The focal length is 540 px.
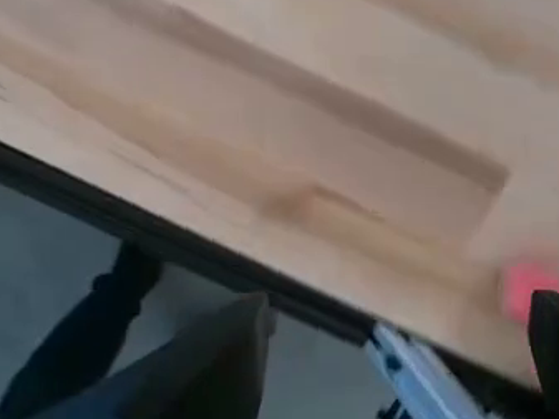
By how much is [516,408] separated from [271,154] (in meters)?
0.18

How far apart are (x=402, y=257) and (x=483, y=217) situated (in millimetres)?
41

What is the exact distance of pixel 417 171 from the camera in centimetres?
22.6

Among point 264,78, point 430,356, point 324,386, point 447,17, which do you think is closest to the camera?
point 447,17

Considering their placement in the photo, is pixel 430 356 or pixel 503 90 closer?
pixel 503 90

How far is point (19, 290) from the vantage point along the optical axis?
0.30 m

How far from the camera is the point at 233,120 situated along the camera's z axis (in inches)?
9.45

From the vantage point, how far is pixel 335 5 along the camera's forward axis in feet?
0.69

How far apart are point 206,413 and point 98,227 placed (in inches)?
8.42

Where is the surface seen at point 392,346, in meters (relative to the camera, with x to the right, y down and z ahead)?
(0.055, 0.067, 0.255)

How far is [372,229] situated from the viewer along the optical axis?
24.3 centimetres

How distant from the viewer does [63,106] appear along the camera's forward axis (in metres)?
0.26

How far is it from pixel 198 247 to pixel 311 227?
5.7 centimetres

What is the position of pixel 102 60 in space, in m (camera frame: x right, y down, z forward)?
(-0.075, -0.064, 0.245)

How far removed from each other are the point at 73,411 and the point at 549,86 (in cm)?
19.8

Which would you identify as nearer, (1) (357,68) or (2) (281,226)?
(1) (357,68)

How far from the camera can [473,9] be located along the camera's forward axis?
7.69 inches

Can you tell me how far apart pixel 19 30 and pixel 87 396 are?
226mm

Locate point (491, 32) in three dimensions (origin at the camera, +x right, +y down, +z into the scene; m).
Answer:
(0.081, -0.068, 0.197)

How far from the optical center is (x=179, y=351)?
0.08 metres

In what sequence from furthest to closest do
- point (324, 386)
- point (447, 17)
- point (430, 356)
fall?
point (324, 386) → point (430, 356) → point (447, 17)

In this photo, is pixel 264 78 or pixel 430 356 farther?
pixel 430 356

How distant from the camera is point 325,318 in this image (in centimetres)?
26.7
